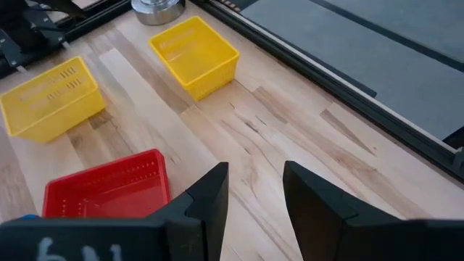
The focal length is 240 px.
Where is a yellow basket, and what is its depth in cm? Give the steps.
Location: (199, 56)
Edges: (175, 25), (222, 85)
Apparent size = √((222 - 175)² + (85 - 25)²) = 76 px
Real size ≈ 14.9 cm
Distance = focal length · real size / apparent size = 240 · 14.9 / 76 = 47.1 cm
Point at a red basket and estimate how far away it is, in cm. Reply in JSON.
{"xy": [119, 189], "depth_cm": 35.3}
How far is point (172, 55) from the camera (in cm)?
48.5
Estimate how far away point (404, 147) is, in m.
0.362
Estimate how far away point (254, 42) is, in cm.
50.9
